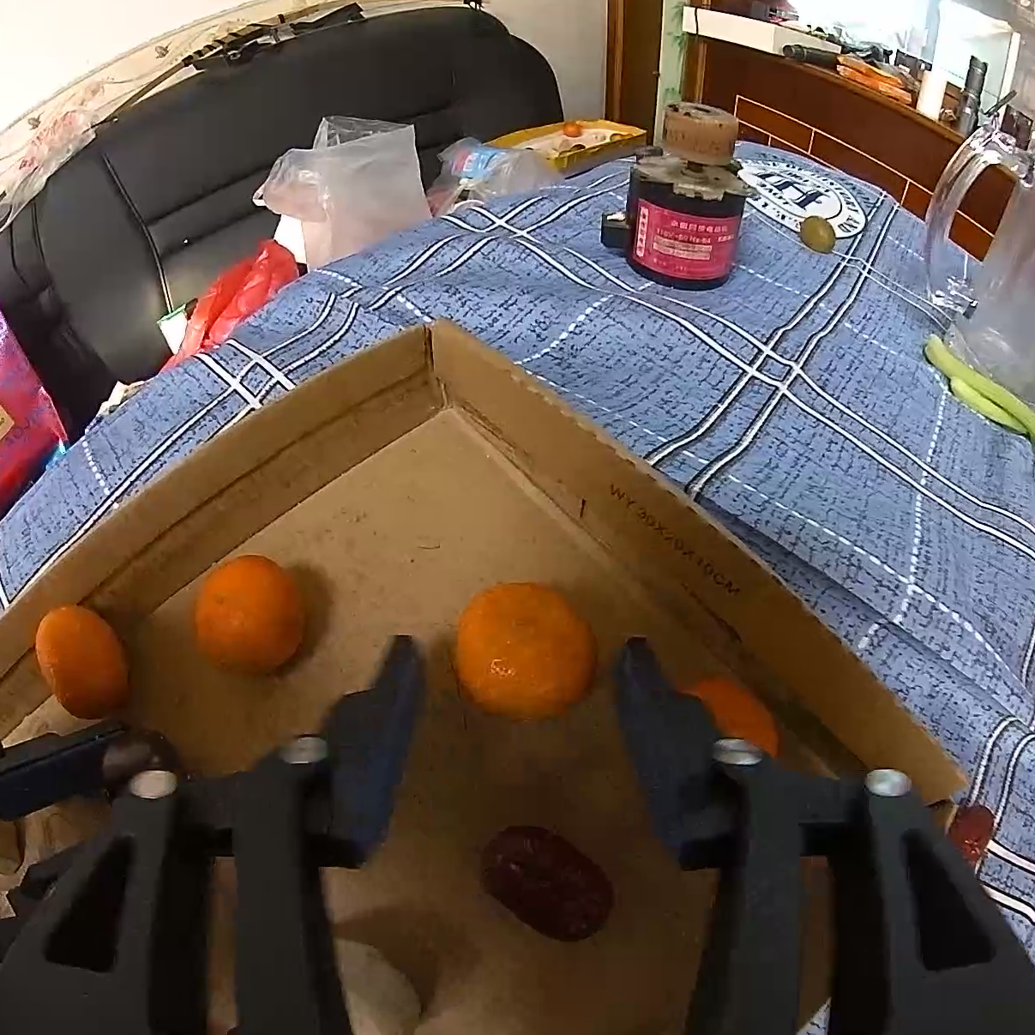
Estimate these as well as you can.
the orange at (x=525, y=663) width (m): 0.034
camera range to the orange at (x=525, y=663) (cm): 11.4
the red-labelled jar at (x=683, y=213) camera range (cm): 20.1
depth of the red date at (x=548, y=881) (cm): 9.0
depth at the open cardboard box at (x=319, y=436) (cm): 16.1
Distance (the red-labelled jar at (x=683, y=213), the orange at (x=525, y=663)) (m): 0.203
